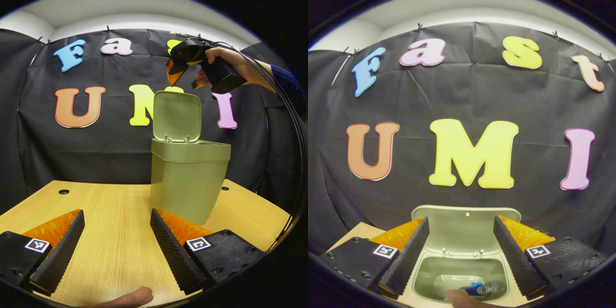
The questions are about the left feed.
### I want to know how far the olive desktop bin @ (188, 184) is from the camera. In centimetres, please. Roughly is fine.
approx. 30 cm

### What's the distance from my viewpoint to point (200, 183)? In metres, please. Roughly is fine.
approx. 0.31 m

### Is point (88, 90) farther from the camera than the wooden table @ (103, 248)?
yep

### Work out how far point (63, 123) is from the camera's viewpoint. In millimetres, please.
approx. 604 mm

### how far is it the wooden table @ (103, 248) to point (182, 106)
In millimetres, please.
approx. 526 mm

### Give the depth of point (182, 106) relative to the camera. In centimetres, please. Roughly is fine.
approx. 44 cm

